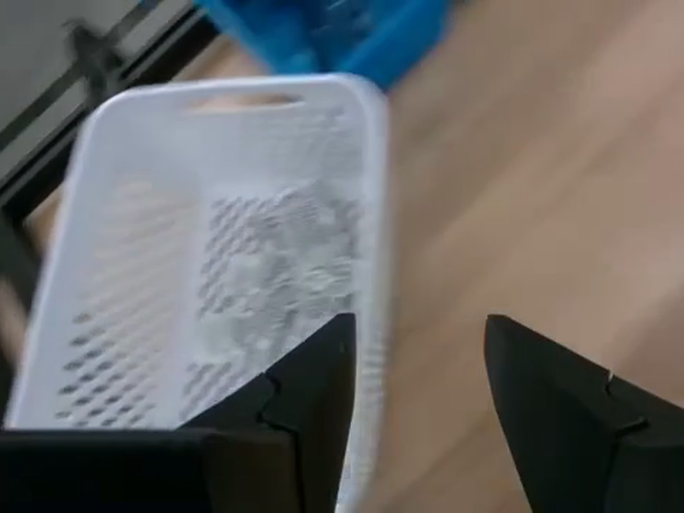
**Question:** Along the approach axis only, how far from the fingertips to the white basket @ column 223, row 237?
**Answer:** Close to 17.4 cm.

**Question:** From the jaws, how far left or right is the white basket @ column 223, row 237?
**Answer:** My estimate is 10.5 cm to the left.

